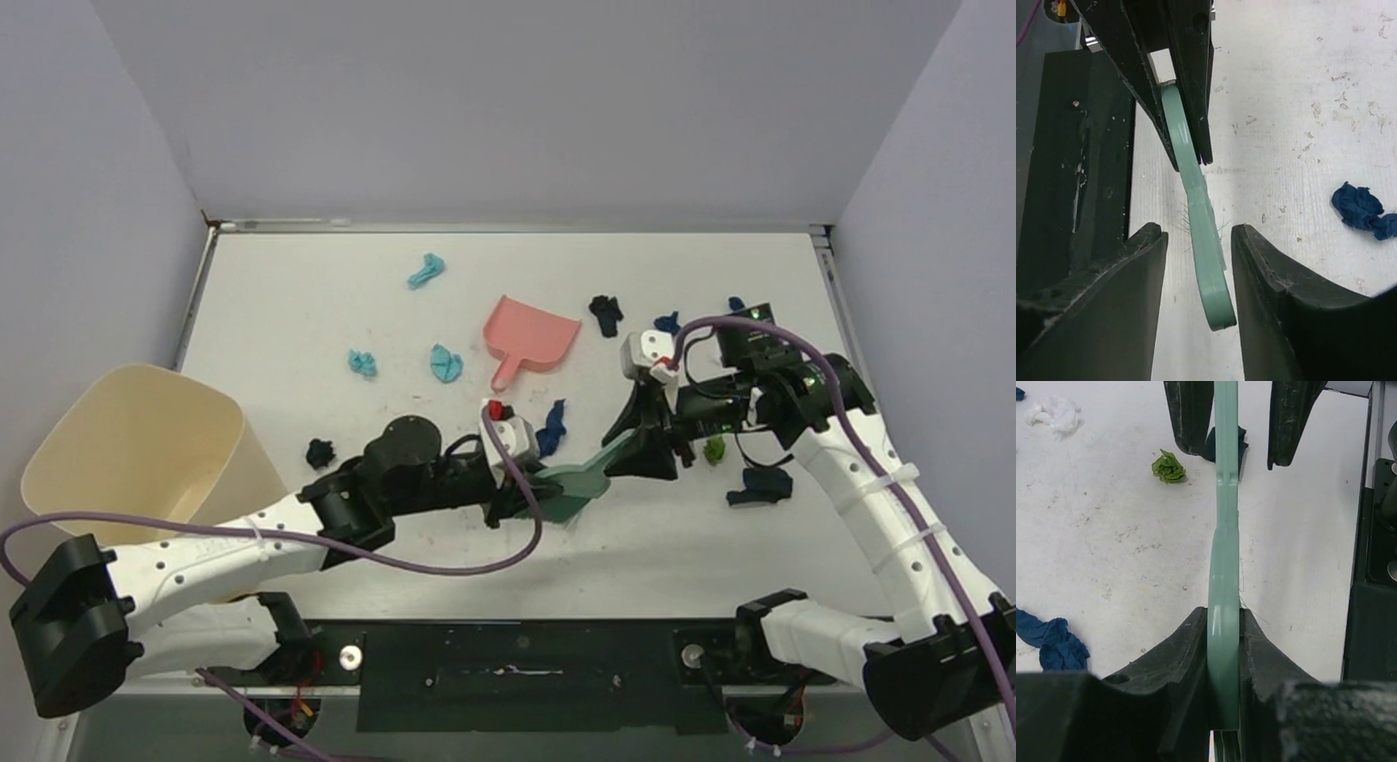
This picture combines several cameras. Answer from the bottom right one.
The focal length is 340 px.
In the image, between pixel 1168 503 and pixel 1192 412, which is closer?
pixel 1192 412

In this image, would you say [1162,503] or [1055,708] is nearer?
[1055,708]

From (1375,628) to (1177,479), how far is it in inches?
11.54

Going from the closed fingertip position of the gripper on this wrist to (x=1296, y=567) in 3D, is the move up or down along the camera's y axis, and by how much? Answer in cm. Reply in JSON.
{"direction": "up", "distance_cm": 2.3}

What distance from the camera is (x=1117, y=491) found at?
0.443 metres

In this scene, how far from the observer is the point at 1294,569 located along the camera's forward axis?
38.2 cm

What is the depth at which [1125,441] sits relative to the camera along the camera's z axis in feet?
1.600

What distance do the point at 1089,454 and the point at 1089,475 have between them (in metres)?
0.037

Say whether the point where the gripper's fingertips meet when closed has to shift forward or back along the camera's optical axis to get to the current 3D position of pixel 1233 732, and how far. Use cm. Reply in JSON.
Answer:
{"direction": "back", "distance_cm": 4.2}

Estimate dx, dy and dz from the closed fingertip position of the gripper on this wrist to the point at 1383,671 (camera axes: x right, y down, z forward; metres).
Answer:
(0.166, 0.079, 0.173)

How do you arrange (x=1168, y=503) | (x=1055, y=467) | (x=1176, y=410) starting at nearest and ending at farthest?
1. (x=1176, y=410)
2. (x=1168, y=503)
3. (x=1055, y=467)

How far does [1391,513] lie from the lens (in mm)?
378

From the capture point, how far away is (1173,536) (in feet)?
1.335

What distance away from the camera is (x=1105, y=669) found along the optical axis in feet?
1.097

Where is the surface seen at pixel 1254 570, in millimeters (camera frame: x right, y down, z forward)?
(54, 0, 382)

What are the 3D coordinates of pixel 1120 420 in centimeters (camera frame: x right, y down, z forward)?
(-12.3, -21.7, 50.9)

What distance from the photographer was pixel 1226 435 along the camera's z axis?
0.391 feet

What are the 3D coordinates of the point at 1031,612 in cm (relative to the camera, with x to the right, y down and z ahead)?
(-17.8, 4.2, 36.5)

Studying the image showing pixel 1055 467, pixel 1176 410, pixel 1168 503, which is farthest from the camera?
pixel 1055 467

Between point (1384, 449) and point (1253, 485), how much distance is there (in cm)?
20.4

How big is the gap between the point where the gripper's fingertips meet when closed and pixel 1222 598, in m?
0.040

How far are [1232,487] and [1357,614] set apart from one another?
11.22 inches

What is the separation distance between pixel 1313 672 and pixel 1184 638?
259 millimetres

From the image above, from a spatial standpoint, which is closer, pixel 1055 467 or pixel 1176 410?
pixel 1176 410

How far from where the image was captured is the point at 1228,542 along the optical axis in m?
0.120

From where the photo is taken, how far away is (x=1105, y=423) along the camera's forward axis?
506mm

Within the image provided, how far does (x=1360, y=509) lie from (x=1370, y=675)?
0.687 feet
